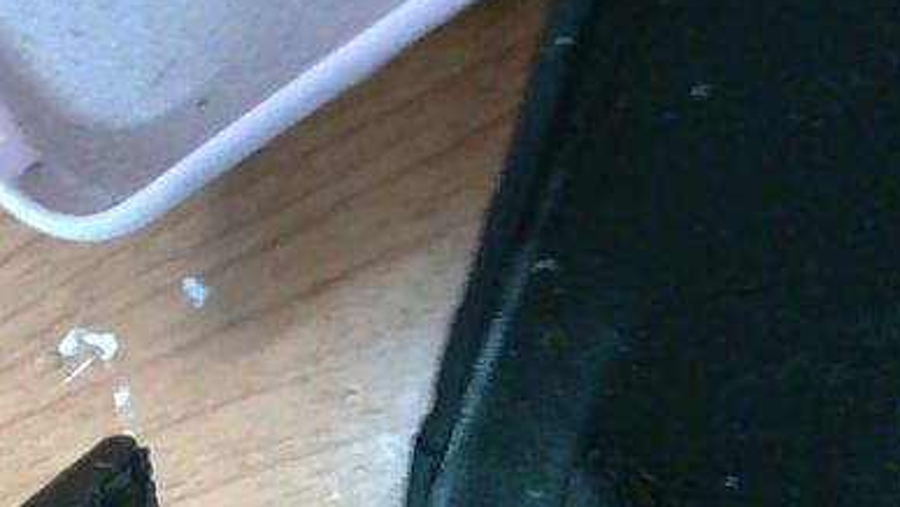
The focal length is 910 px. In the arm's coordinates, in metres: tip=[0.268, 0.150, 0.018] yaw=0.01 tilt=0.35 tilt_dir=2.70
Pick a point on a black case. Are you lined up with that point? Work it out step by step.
Black case: at (743, 477)
Spot straight below the gripper: (394, 424)
Error right in the picture: about 0.037 m
Error up in the picture: about 0.004 m
Picture right, in the arm's axes = (cos(yaw), sin(yaw)) = (cos(0.01), sin(0.01)) = (1.000, 0.010)
Picture up, in the arm's axes = (-sin(yaw), cos(yaw)) = (-0.010, 1.000)
Move = error right * picture right + error up * picture up = 0.037 * (1.000, 0.010) + 0.004 * (-0.010, 1.000) = (0.037, 0.004) m
Target = tip + move = (0.268, 0.150) + (0.037, 0.004) = (0.305, 0.154) m
Length of the move = sqrt(0.037^2 + 0.004^2) = 0.037 m
Lined up (within 0.02 m)? 0.037 >= 0.02, so no
